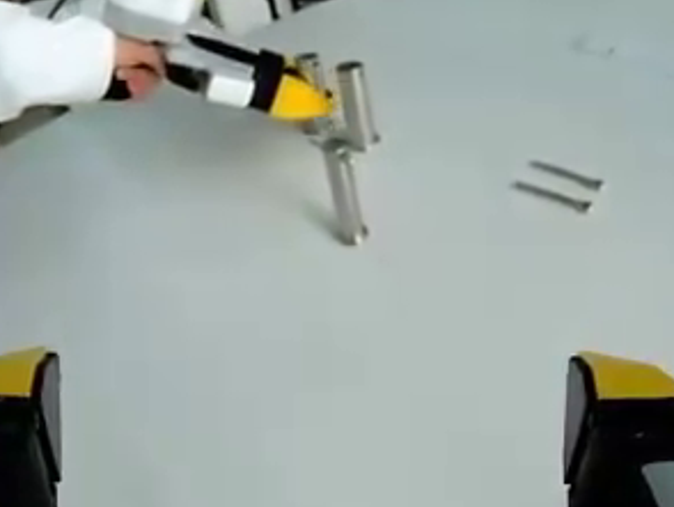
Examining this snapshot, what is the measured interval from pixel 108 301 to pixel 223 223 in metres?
0.092

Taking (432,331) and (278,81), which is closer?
(432,331)

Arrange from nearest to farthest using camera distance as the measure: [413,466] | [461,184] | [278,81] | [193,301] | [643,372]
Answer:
1. [643,372]
2. [413,466]
3. [193,301]
4. [461,184]
5. [278,81]

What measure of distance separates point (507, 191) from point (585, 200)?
0.050m

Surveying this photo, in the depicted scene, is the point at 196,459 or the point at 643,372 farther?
the point at 196,459

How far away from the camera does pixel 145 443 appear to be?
19.9cm

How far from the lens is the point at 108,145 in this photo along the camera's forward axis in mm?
440

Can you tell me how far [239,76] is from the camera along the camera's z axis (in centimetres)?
32.0

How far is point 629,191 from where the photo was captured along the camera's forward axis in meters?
0.265

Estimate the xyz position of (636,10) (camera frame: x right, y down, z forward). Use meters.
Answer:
(0.407, -0.288, 0.495)

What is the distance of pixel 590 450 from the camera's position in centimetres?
8.2

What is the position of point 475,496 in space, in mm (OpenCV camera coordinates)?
(53, 94, 163)

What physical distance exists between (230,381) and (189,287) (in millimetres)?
76

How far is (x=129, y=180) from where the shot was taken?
381 millimetres

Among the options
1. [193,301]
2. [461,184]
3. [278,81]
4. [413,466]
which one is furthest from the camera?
[278,81]

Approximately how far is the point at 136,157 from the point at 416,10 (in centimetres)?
43.5

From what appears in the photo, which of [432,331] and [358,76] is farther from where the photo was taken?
[358,76]

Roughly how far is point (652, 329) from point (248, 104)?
11.57 inches

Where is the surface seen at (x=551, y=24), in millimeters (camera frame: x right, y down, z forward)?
(264, -256, 494)

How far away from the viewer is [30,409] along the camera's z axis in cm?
7.8

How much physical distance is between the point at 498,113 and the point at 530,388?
242 millimetres

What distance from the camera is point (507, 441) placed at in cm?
17.7

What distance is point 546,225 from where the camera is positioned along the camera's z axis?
26.2 centimetres
